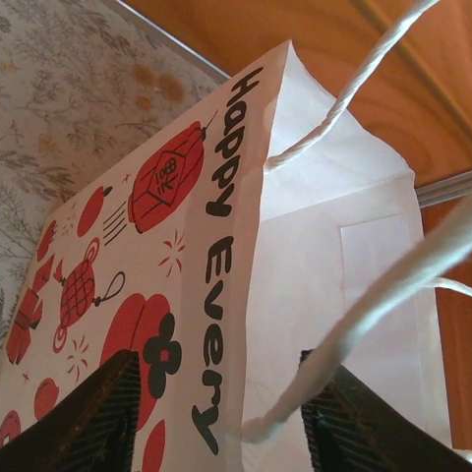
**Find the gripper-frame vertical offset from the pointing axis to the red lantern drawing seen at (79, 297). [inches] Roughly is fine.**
down 2 in

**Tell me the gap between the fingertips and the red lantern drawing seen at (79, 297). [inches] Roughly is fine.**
5 in

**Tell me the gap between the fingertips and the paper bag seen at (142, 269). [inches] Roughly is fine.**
3 in

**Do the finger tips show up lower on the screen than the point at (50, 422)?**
no

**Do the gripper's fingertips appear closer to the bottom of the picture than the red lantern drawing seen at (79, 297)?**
yes

